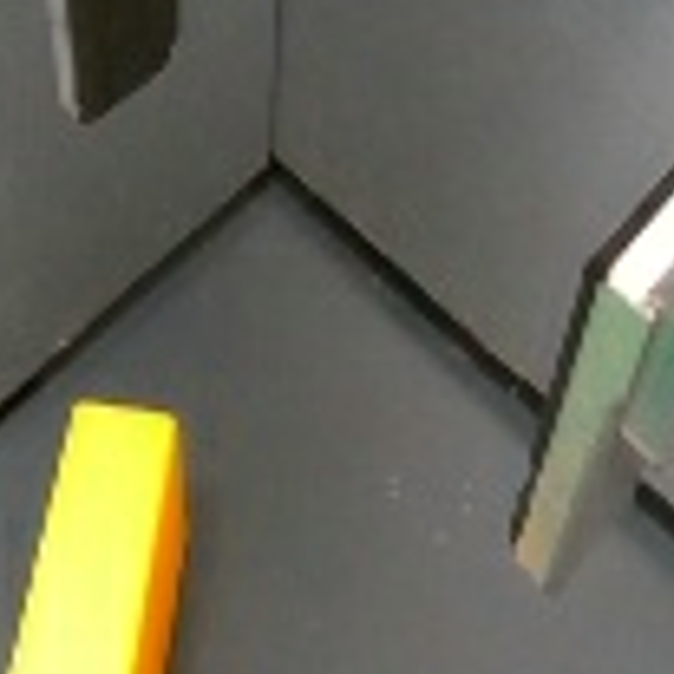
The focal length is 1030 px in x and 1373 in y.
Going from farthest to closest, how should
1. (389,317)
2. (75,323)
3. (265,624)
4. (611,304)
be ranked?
(389,317) → (75,323) → (265,624) → (611,304)

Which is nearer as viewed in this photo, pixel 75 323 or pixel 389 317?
pixel 75 323

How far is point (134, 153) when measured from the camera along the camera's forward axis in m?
0.379

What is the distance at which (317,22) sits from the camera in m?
0.411

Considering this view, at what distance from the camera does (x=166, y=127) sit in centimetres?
38.8

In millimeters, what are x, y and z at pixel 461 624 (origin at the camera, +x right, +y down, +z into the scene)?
(39, 68, 322)

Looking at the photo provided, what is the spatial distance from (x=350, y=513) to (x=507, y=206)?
10.1cm

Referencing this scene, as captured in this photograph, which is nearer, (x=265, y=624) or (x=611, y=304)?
(x=611, y=304)

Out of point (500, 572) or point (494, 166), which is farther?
point (494, 166)

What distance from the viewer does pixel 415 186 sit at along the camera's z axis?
0.388m

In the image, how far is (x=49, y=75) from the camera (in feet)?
1.179

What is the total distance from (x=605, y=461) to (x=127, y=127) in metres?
0.277

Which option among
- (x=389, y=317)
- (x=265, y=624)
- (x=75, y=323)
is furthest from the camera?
(x=389, y=317)

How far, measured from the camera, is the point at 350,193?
0.401 m

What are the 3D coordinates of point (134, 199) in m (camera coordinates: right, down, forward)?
(-0.075, -0.038, 0.379)

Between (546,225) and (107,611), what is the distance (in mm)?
188

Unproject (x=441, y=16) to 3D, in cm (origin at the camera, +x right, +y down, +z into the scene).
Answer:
(3.7, -8.7, 38.9)

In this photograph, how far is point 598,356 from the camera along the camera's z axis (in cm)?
12.4

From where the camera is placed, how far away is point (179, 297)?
15.17 inches

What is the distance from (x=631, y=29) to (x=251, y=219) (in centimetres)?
14.6

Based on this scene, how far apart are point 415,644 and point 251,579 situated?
0.054 meters

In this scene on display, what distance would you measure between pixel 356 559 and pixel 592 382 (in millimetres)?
214

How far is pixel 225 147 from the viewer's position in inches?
15.90
